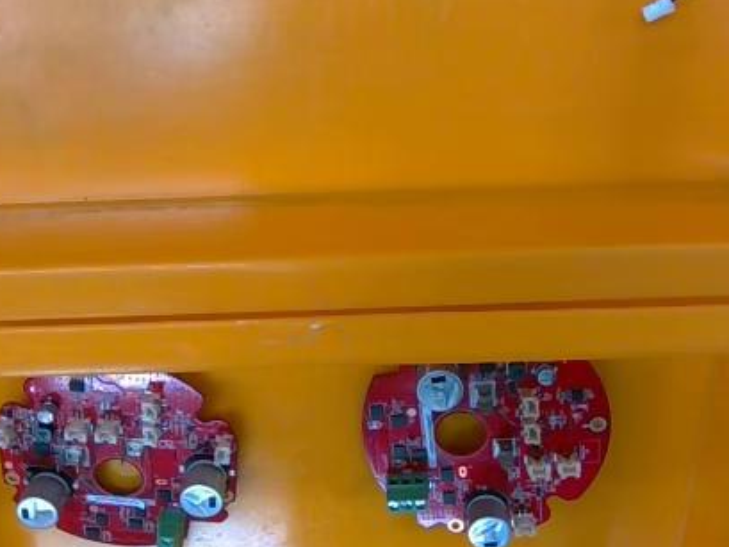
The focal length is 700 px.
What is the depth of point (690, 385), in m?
0.267
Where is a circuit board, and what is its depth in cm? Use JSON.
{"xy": [528, 435], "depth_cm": 25.6}
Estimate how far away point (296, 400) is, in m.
0.272
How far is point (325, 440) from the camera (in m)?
0.278
